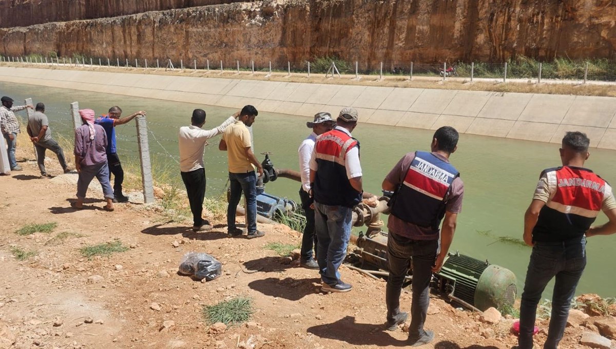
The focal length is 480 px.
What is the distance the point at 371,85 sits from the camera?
83.1 ft

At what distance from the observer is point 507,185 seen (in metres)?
12.4

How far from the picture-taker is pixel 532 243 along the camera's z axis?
12.7 ft

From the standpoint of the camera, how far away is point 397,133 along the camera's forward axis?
19.5m

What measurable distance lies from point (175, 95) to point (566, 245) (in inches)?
1277

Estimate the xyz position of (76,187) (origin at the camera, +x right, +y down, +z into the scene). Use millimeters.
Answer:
(-4701, 255, 9734)

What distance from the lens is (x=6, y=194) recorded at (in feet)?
29.7

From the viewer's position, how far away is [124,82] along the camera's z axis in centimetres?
3925

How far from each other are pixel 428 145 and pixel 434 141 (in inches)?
525

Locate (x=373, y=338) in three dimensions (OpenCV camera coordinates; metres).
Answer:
(0.59, 1.47, 4.32)

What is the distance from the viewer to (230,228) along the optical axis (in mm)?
6809

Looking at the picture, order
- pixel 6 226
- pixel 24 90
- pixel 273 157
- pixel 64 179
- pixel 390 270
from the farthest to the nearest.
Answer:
pixel 24 90, pixel 273 157, pixel 64 179, pixel 6 226, pixel 390 270

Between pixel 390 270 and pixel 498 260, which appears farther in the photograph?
pixel 498 260

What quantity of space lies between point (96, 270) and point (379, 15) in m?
30.4

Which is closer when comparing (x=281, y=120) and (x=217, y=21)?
(x=281, y=120)

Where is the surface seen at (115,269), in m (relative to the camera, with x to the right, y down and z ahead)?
(-2.31, 1.13, 5.74)

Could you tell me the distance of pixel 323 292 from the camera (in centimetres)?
513

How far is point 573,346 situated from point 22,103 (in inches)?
1271

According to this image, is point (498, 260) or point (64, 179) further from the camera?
point (64, 179)

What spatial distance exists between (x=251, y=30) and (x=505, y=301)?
129ft

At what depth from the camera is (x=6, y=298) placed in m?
4.89

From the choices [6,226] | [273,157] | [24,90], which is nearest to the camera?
[6,226]

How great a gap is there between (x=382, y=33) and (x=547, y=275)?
3094 centimetres
